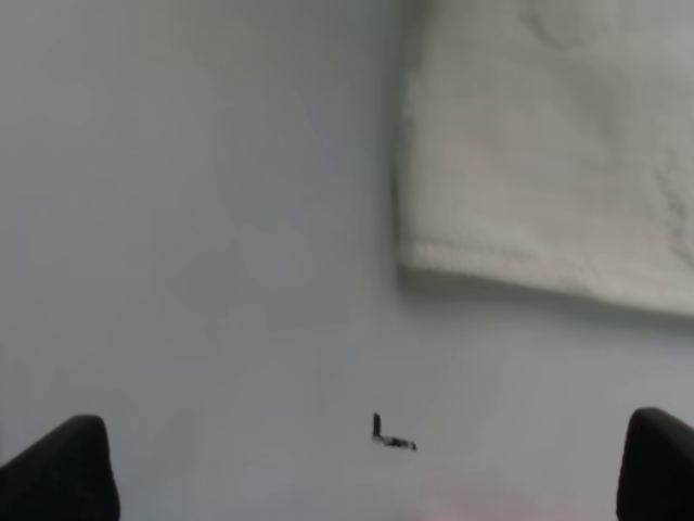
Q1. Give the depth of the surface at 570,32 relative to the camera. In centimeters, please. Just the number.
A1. 15.8

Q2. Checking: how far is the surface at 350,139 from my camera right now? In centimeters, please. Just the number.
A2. 16.1

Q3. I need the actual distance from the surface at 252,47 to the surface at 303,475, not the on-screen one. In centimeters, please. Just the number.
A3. 10.7

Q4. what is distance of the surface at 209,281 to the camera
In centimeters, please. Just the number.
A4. 16.2

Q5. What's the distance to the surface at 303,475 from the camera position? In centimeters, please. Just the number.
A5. 16.6

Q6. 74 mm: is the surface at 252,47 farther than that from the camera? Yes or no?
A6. Yes.

